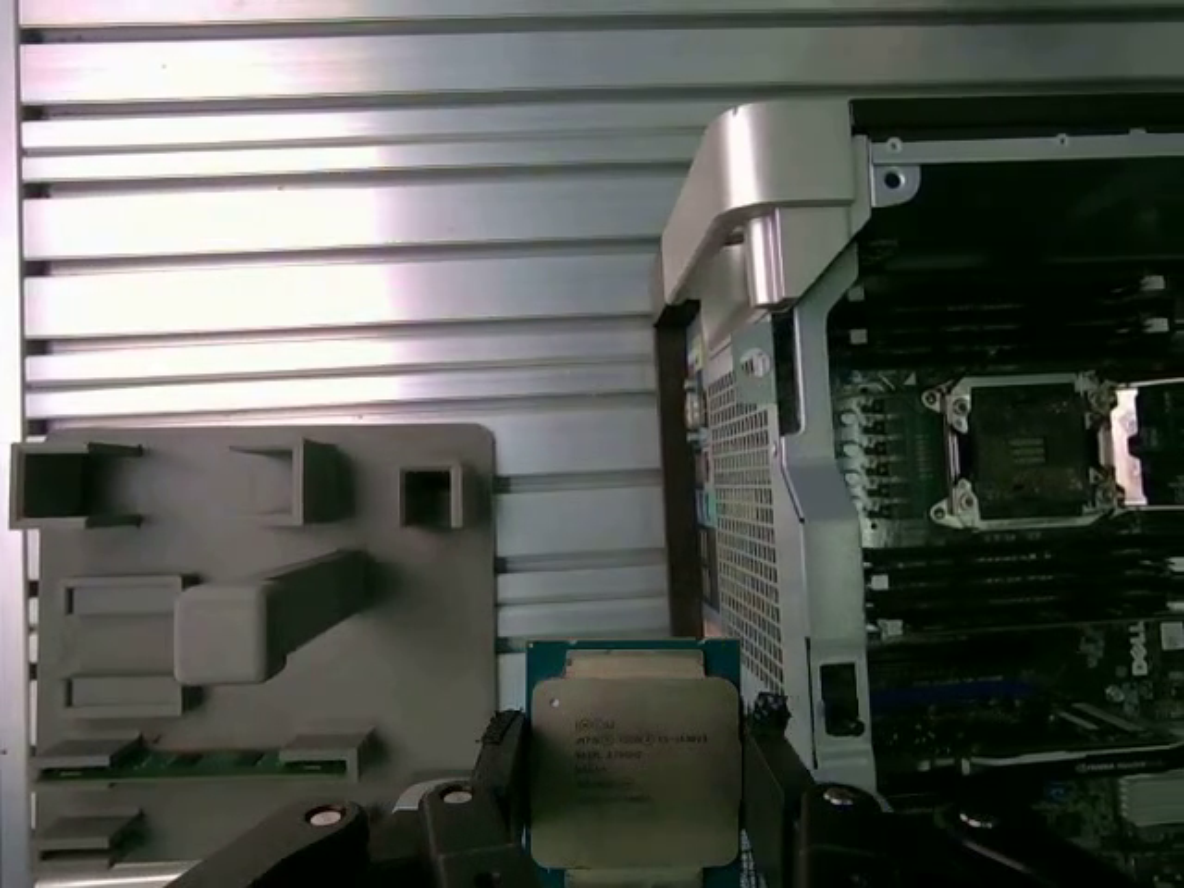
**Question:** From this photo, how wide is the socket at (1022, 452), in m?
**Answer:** 0.058

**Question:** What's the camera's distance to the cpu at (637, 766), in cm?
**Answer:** 14.9

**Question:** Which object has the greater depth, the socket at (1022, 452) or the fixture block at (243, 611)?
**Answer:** socket

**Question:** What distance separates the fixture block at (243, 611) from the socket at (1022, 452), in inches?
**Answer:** 13.7

